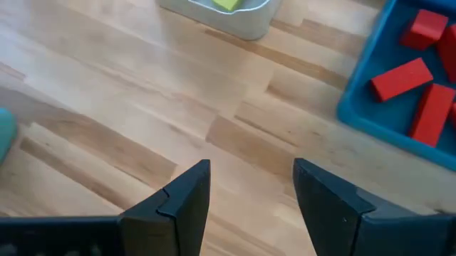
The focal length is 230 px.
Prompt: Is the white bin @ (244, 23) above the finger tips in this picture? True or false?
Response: true

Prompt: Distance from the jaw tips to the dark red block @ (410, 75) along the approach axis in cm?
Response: 17.7 centimetres

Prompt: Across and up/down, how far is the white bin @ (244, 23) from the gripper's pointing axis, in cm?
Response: right 0.3 centimetres, up 7.6 centimetres

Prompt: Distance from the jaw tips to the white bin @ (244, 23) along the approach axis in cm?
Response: 19.7 centimetres

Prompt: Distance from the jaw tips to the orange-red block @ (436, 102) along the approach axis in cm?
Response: 15.3 centimetres

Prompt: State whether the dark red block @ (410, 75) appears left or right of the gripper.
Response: right

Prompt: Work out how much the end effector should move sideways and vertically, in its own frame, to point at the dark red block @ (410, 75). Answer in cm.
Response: right 19.7 centimetres, up 2.1 centimetres

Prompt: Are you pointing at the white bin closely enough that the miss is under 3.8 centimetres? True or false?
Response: false

